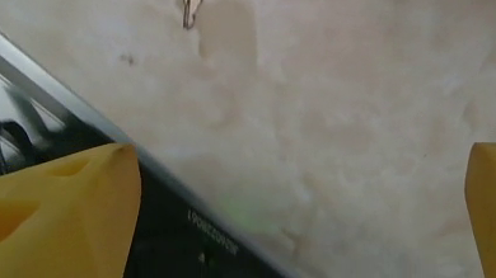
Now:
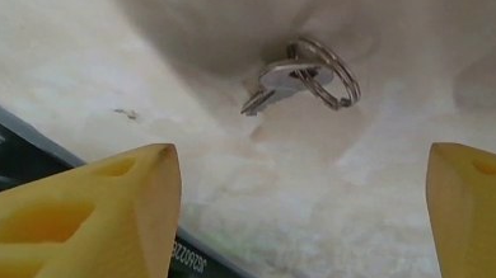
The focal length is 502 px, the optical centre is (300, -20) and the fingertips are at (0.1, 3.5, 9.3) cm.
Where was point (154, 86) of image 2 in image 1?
[134, 25]
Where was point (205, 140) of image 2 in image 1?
[178, 67]
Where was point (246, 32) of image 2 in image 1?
out of view
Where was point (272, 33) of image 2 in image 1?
out of view
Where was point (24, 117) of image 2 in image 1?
[73, 87]
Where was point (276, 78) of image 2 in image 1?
out of view
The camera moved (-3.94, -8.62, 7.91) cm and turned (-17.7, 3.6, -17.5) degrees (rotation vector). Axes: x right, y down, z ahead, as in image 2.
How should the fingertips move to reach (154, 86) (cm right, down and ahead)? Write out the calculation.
Same point in image 1: (134, 25)
Lens distortion: small
Corrected for the turn = (134, 25) rotated by (17.7, -3.6, 17.5) degrees = (110, -192)
Parallax in y = -192 − 86 = -278 px
Pixels from centre = -192 − (-20) = -172 px
Depth = (focal length × move down − pixels from centre × move ahead) / parallax = (502 × (-8.62) − (-172) × 7.91) / (-278) = (-4327.24 − (-1360.52)) / (-278) = -2966.72 / (-278) = 10.7 cm
Right of the camera = (x − centre x) × depth / focal length = (154 − 300) × 10.7 / 502 = -3.1 cm
Down from the camera = (y − centre y) × depth / focal length = (86 − (-20)) × 10.7 / 502 = 2.3 cm
From the fingertips = (right, down, depth) − fingertips = (-3.1, 2.3, 10.7) − (0.1, 3.5, 9.3) = (-3.2, -1.2, 1.4) cm
Between the fingers? no
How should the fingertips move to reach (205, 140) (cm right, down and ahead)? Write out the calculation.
Same point in image 1: (178, 67)
Lens distortion: small
Corrected for the turn = (178, 67) rotated by (17.7, -3.6, 17.5) degrees = (146, -134)
Parallax in y = -134 − 140 = -274 px
Pixels from centre = -134 − (-20) = -114 px
Depth = (focal length × move down − pixels from centre × move ahead) / parallax = (502 × (-8.62) − (-114) × 7.91) / (-274) = (-4327.24 − (-901.74)) / (-274) = -3425.5 / (-274) = 12.5 cm
Right of the camera = (x − centre x) × depth / focal length = (205 − 300) × 12.5 / 502 = -2.4 cm
Down from the camera = (y − centre y) × depth / focal length = (140 − (-20)) × 12.5 / 502 = 4.0 cm
From the fingertips = (right, down, depth) − fingertips = (-2.4, 4.0, 12.5) − (0.1, 3.5, 9.3) = (-2.5, 0.5, 3.2) cm
Between the fingers? no
